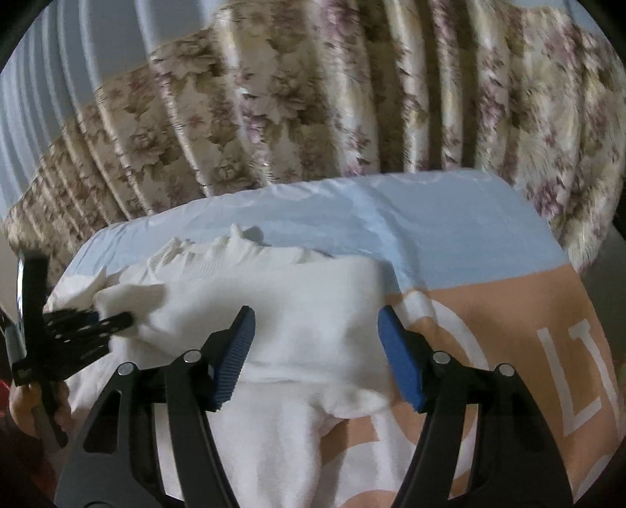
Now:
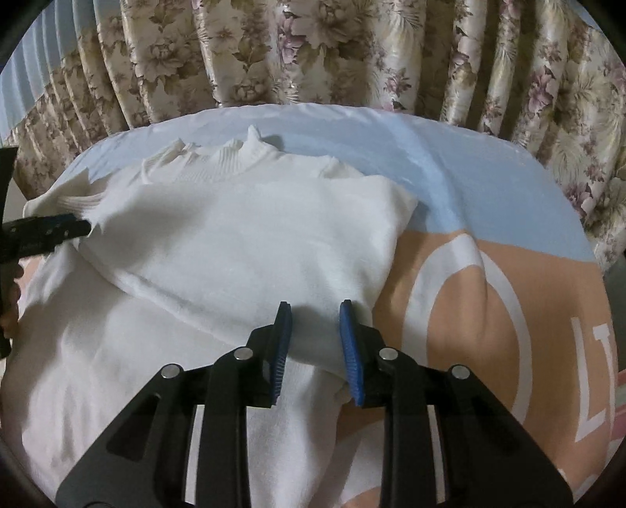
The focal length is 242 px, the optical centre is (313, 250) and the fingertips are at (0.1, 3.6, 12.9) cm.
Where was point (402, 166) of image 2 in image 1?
[361, 236]
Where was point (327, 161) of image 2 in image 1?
[298, 251]
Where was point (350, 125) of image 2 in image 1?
[316, 202]
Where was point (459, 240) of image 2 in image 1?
[410, 298]
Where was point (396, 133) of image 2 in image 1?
[355, 201]
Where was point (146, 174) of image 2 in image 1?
[153, 272]
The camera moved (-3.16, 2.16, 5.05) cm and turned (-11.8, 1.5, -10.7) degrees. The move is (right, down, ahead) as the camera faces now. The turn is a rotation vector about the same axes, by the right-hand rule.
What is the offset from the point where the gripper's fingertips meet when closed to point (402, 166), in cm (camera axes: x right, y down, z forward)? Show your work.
In image 1: (361, 236)
Lens distortion: too large to triangulate
Depth by eye ≈ 21.3 cm
Right of the camera ≈ 8.6 cm
Down from the camera ≈ -8.1 cm
From the fingertips = (right, down, depth) - fingertips = (8.6, -8.1, 21.3) - (0.1, 3.6, 12.9) = (8.5, -11.7, 8.4) cm
Between the fingers? no
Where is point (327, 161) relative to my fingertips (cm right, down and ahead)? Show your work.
In image 1: (298, 251)
Lens distortion: too large to triangulate
Depth by eye ≈ 19.6 cm
Right of the camera ≈ 1.2 cm
Down from the camera ≈ -7.5 cm
From the fingertips = (right, down, depth) - fingertips = (1.2, -7.5, 19.6) - (0.1, 3.6, 12.9) = (1.1, -11.1, 6.7) cm
Between the fingers? no
